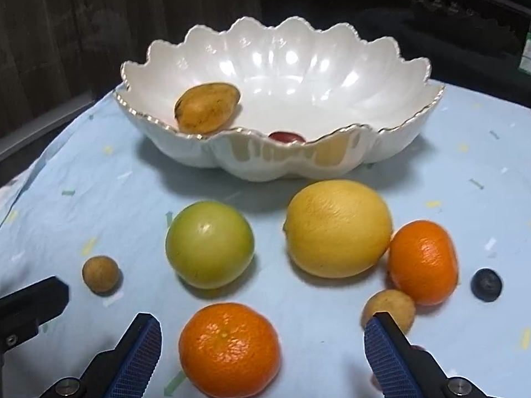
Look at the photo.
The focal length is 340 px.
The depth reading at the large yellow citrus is one hundred sixty-four millimetres.
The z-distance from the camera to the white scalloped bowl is three hundred thirty-nine millimetres.
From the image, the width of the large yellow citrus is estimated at fifty-seven millimetres.
